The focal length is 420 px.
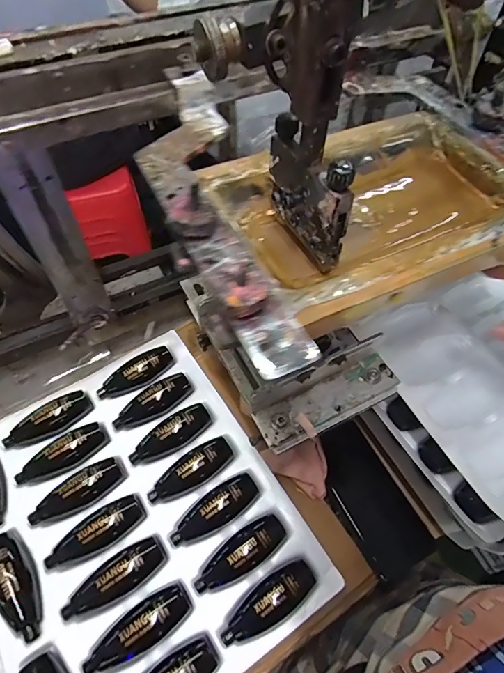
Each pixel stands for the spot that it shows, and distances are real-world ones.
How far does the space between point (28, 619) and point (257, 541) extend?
227 millimetres

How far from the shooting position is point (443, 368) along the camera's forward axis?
17.93 inches

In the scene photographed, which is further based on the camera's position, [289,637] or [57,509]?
[57,509]

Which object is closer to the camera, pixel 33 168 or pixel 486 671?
pixel 486 671

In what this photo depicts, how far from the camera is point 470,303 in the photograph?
0.514 metres

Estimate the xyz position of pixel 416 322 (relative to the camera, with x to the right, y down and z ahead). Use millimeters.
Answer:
(191, -16, 484)

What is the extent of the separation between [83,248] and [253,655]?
445mm

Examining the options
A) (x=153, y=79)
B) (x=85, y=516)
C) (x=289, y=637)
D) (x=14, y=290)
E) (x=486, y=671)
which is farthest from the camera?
(x=14, y=290)

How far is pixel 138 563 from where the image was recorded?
41.2 cm

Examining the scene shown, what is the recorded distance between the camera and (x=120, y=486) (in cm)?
46.8

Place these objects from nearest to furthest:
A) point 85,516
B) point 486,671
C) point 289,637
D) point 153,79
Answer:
point 486,671 < point 153,79 < point 289,637 < point 85,516

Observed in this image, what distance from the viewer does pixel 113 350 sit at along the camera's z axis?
1.998 ft

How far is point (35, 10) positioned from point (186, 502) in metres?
1.022

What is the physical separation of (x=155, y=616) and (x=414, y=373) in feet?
1.174

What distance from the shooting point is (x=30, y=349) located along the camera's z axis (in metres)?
0.550

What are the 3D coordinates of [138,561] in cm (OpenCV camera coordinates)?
(-11.2, 22.3, 41.4)

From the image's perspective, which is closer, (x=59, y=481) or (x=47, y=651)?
(x=47, y=651)

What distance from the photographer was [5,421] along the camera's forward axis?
0.507 m

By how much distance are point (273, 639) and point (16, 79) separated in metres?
0.535

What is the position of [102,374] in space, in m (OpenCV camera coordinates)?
(-0.197, 0.050, 0.549)

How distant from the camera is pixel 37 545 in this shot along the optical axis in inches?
16.96

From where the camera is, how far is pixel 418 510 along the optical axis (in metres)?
0.471

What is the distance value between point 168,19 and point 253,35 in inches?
8.51
